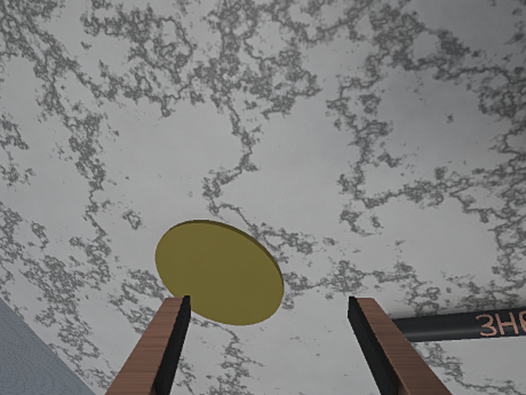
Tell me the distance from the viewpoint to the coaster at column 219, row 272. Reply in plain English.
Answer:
The distance between the lens and the coaster at column 219, row 272 is 27.0 centimetres.
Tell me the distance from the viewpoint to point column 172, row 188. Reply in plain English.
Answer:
The distance between the lens and point column 172, row 188 is 24.4 centimetres.
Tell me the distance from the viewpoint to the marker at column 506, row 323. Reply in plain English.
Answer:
The distance between the lens and the marker at column 506, row 323 is 21.5 centimetres.
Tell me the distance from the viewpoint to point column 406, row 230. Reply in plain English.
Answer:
The distance between the lens and point column 406, row 230 is 21.4 centimetres.
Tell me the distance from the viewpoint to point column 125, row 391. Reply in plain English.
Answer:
The distance between the lens and point column 125, row 391 is 7.8 centimetres.
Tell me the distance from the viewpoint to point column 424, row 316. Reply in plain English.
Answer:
The distance between the lens and point column 424, row 316 is 24.1 centimetres.
